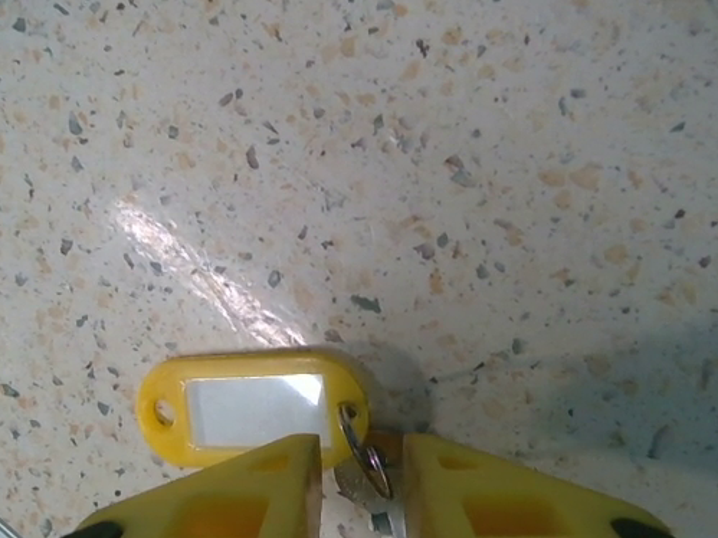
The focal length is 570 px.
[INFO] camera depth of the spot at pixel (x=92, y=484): 12.4 centimeters.
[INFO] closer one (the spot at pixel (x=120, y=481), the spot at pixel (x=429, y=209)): The spot at pixel (x=429, y=209).
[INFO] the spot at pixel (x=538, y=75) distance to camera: 9.0 centimeters.
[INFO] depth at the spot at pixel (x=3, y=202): 11.7 centimeters.
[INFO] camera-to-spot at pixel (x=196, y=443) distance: 11.4 centimeters.
